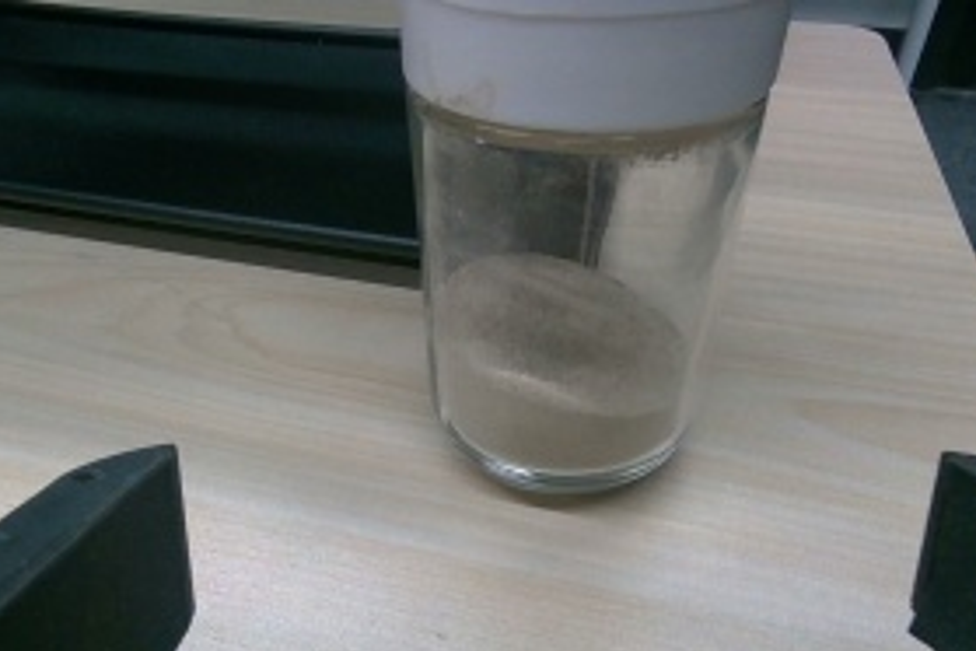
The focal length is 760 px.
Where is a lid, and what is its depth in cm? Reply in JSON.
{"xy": [557, 64], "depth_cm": 12.4}
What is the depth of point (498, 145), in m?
0.14
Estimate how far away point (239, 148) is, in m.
0.31
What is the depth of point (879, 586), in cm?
17.2
